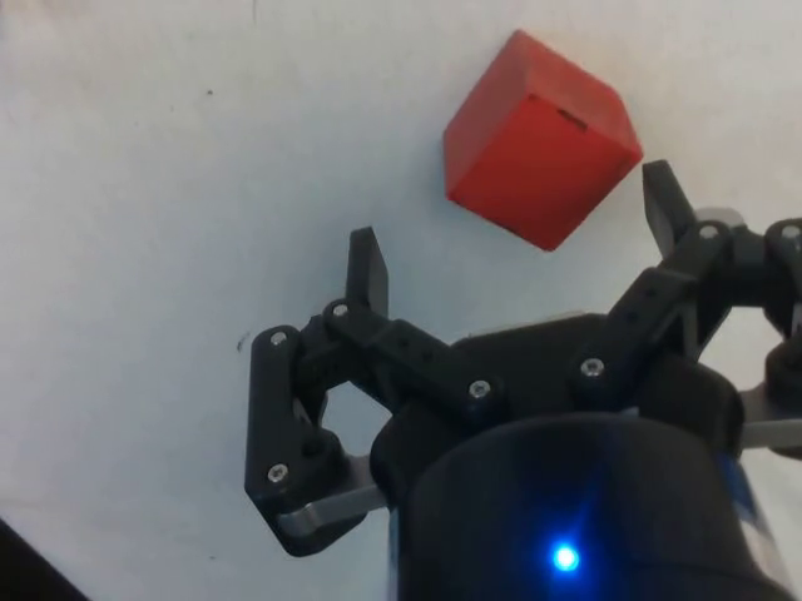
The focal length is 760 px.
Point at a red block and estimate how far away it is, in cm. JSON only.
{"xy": [543, 139], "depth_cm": 25.2}
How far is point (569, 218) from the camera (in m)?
0.273
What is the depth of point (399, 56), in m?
0.288
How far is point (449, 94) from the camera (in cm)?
29.8
